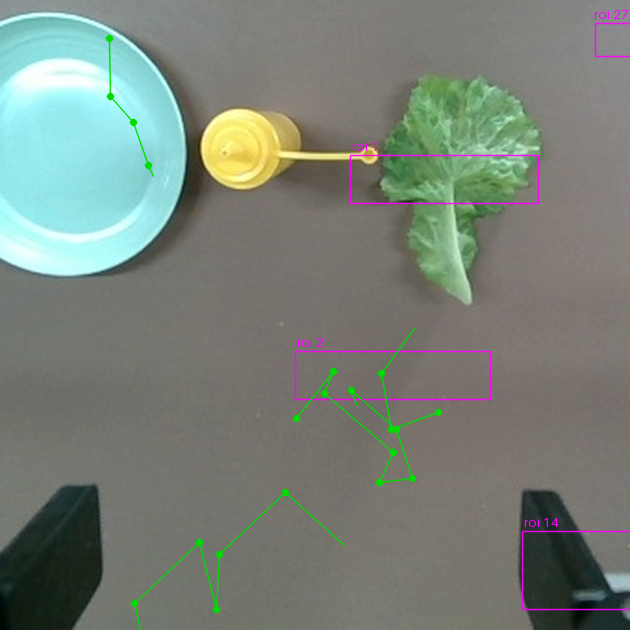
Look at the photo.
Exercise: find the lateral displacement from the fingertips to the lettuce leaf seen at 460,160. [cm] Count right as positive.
8.8
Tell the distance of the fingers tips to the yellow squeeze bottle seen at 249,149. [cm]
28.5
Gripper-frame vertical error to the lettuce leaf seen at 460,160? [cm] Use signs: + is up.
8.0
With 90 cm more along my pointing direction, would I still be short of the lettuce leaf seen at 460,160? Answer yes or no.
No.
